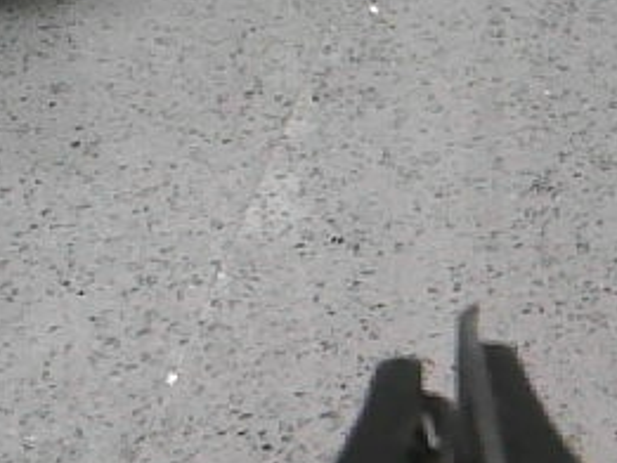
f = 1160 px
### Taking 4 centimetres as the threshold, is the surface at 379,447 beyond it from the camera? Write 1 for yes and 0 for no.
1

### Would you say the surface at 166,294 sits under 53 centimetres away from the camera? Write 1 for yes and 0 for no.
1

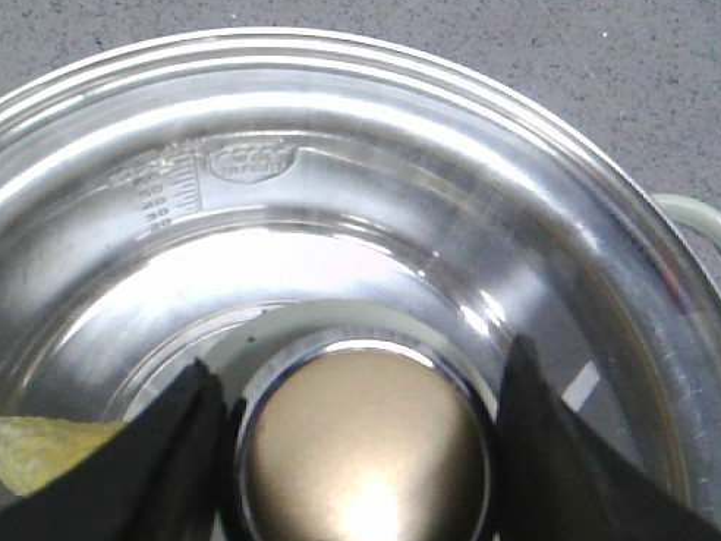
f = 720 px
### Taking 20 centimetres as the threshold, is the surface at 581,10 beyond it from the camera? Write 1 for yes and 0 for no.
1

### Would you say the round metal lid knob at 362,477 sits under 6 centimetres away from the camera? Write 1 for yes and 0 for no.
0

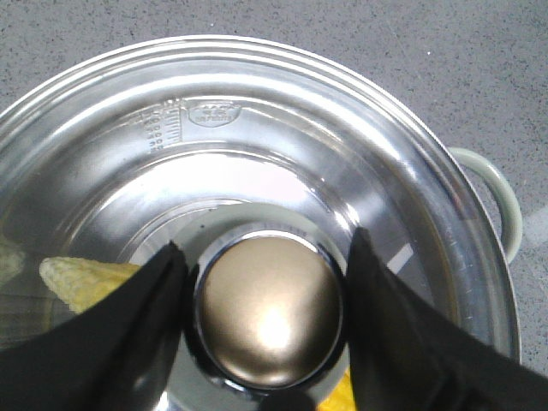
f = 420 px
### Taking 10 centimetres as the threshold, is the corn at 86,283 beyond it from the camera? Write 1 for yes and 0 for no.
1

### Would you say the surface at 323,294 sits under 8 centimetres away from the camera? Write 1 for yes and 0 for no.
0

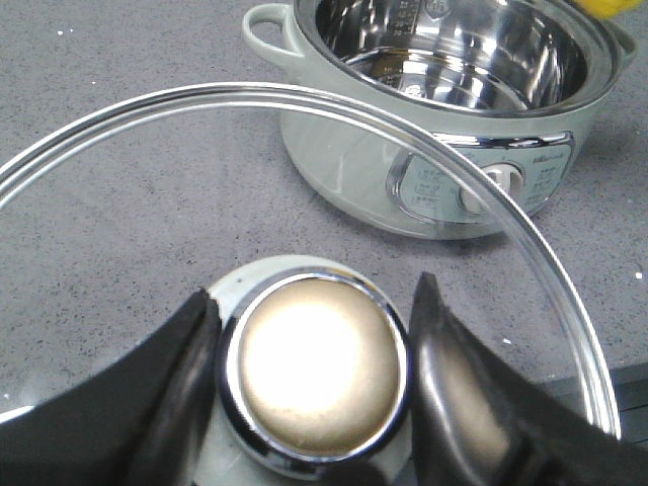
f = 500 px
### Taking 5.5 centimetres as the threshold, is the surface at 284,449 beyond it from the camera? Write 1 for yes and 0 for no.
1

### Would you say the surface at 203,29 sits under 90 centimetres away from the camera? Write 1 for yes and 0 for no.
1

